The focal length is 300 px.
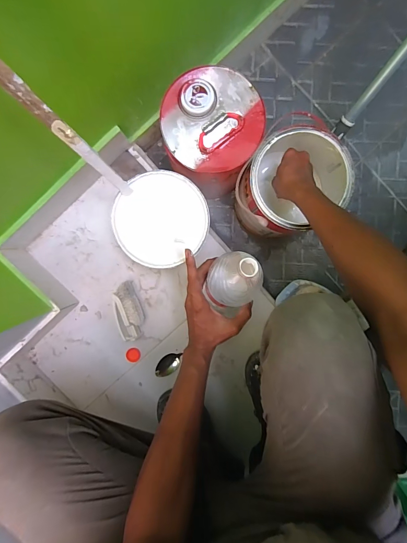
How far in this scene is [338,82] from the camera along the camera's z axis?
72.1 centimetres

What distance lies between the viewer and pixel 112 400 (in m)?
0.680

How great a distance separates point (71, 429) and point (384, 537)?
0.432m

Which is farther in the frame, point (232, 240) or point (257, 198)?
point (232, 240)

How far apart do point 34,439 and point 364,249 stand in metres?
0.443

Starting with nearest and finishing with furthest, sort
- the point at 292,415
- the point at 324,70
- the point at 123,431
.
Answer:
the point at 292,415
the point at 123,431
the point at 324,70

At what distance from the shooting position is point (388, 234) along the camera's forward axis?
0.745 m

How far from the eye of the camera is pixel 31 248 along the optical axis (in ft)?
2.174

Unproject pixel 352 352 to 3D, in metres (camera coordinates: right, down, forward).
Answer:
(0.140, 0.076, 0.284)

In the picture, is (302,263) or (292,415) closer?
(292,415)

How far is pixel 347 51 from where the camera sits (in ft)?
2.349

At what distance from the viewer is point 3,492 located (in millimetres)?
339

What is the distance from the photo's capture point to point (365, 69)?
71.4 cm

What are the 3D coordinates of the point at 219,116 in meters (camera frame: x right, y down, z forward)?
(0.026, -0.258, 0.499)

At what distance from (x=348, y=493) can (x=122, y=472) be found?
0.906 ft

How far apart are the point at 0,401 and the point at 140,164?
523mm

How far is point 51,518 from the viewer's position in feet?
1.138

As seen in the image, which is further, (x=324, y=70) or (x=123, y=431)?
(x=324, y=70)

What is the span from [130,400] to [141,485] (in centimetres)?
31.3

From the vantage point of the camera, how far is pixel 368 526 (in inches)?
14.31

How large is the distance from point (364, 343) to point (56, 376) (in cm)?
63.9

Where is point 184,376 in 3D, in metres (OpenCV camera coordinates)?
(-0.031, 0.166, 0.480)

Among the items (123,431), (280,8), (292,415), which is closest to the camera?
(292,415)
